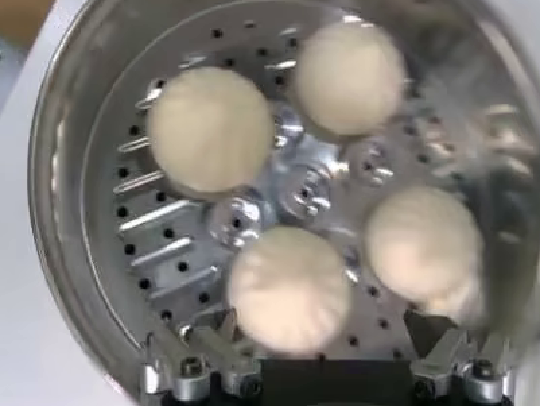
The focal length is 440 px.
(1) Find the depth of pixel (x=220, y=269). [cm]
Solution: Measured from the camera, pixel (x=220, y=269) is 28.3 cm away.
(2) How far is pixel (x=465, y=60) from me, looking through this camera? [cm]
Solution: From the viewpoint of this photo, pixel (x=465, y=60) is 29.4 cm away.
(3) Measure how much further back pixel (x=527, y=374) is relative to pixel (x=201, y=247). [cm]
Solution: The camera's distance to pixel (x=527, y=374) is greater than its distance to pixel (x=201, y=247) by 16.9 cm.
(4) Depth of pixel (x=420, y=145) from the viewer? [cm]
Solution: Pixel (x=420, y=145) appears at a camera distance of 31.8 cm.
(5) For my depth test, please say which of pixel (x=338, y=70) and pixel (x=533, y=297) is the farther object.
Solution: Between pixel (x=338, y=70) and pixel (x=533, y=297), the one lying at greater depth is pixel (x=338, y=70).
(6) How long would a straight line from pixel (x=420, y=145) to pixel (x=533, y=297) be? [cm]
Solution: The real-world distance between pixel (x=420, y=145) and pixel (x=533, y=297) is approximately 13.2 cm.
